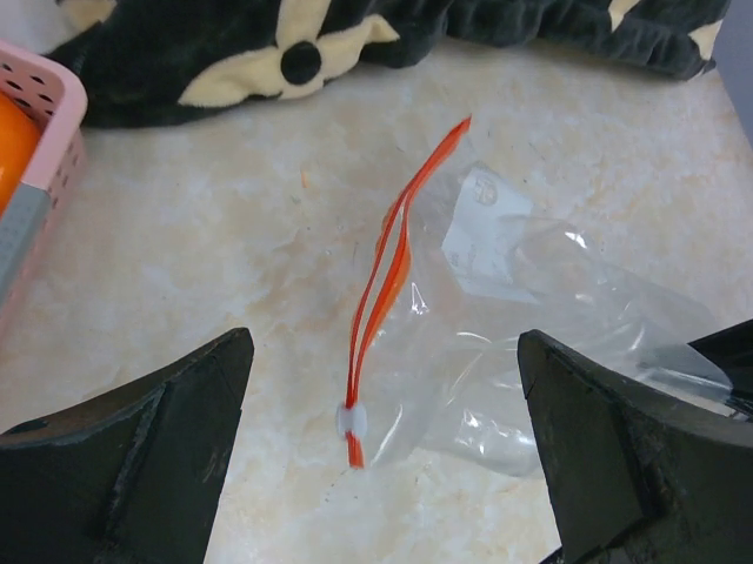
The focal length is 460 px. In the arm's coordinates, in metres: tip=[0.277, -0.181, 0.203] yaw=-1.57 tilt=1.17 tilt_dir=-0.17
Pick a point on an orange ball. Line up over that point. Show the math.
Orange ball: pixel (19, 132)
Spot straight below the gripper: (287, 376)
Offset right in the picture ≈ -0.158 m
Offset up in the picture ≈ 0.119 m
Picture right, in the arm's axes = (cos(yaw), sin(yaw)) = (cos(-1.57), sin(-1.57)) = (0.001, -1.000)
Picture up, in the arm's axes = (-sin(yaw), cos(yaw)) = (1.000, 0.001)
Move = offset right × picture right + offset up × picture up = -0.158 × (0.001, -1.000) + 0.119 × (1.000, 0.001) = (0.119, 0.158) m
Target = tip + move = (0.277, -0.181) + (0.119, 0.158) = (0.396, -0.023) m
Length of the move = √(0.119² + 0.158²) = 0.198 m
Lined up before moving (within 0.02 m)? 0.198 ≥ 0.02, so no
